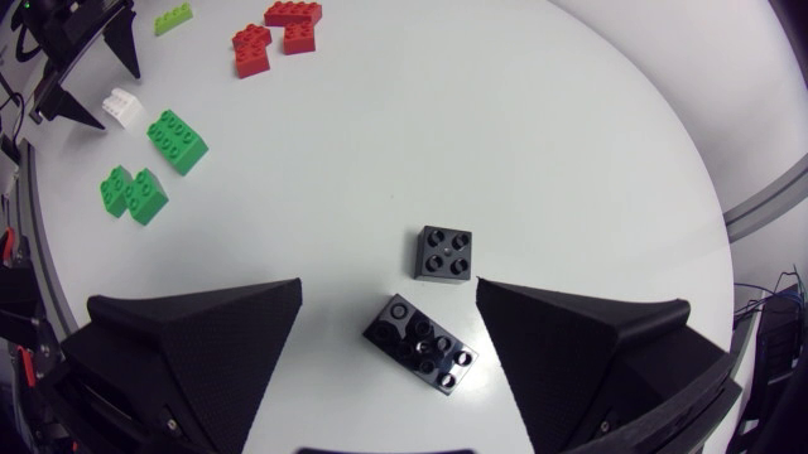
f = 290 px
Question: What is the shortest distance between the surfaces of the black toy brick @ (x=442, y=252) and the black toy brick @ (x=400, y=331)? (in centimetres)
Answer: 1.6 cm

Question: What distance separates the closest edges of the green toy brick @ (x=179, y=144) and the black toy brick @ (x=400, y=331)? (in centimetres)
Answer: 17.8 cm

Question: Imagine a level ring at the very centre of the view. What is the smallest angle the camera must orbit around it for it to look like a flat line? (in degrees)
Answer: 69°

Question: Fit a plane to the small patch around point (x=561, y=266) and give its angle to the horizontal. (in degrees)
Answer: 0°

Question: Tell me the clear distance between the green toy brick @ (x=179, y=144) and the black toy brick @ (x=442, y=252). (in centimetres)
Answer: 17.7 cm

